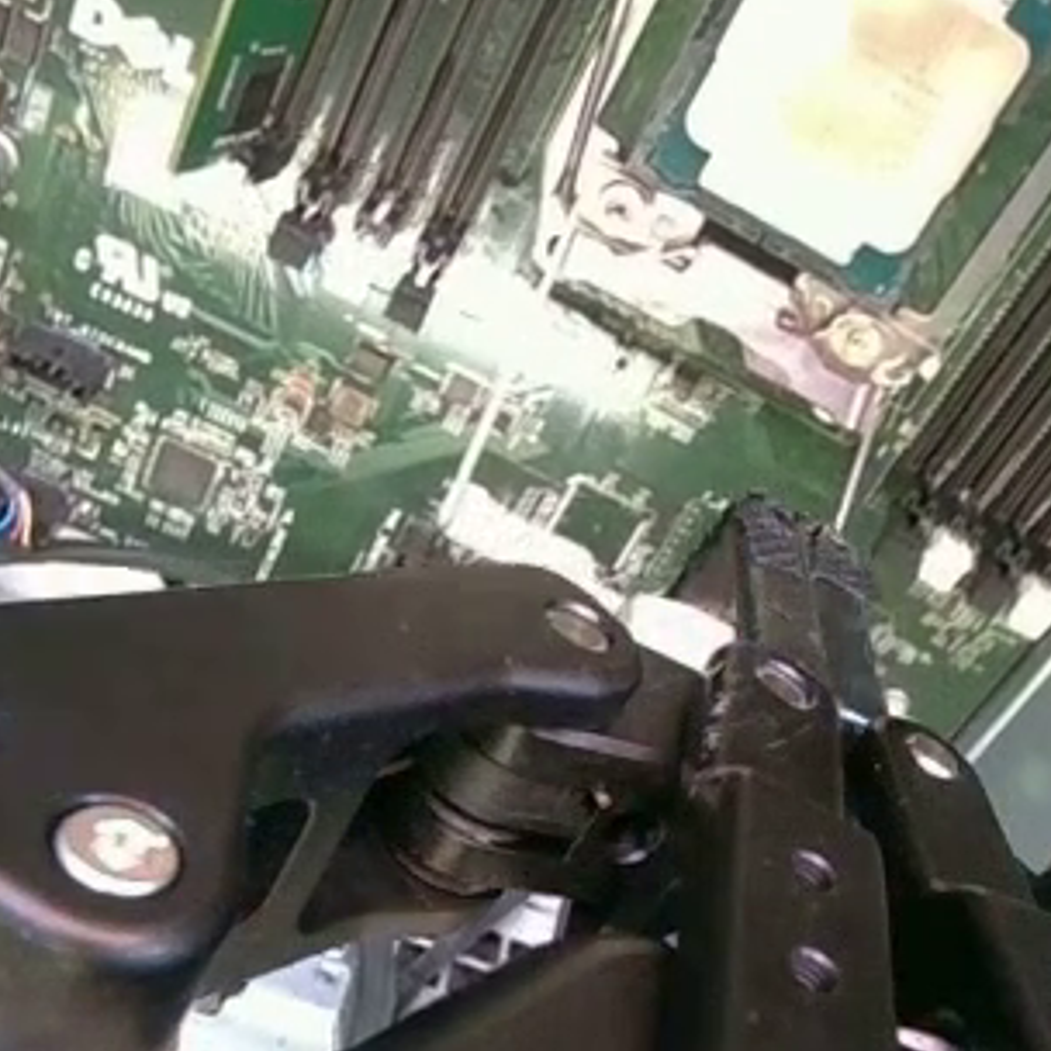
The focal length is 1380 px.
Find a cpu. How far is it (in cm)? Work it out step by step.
Position in the image: (876, 74)
Edges: (740, 6), (976, 151)
Size in pixels = sqrt((976 - 740)^2 + (151 - 6)^2) = 277 px
Real size ≈ 4.3 cm
Distance = focal length * real size / size in pixels = 1380 * 4.3 / 277 = 21.4 cm
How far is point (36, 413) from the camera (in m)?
0.253
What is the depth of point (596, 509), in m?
0.262
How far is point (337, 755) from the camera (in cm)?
9.3
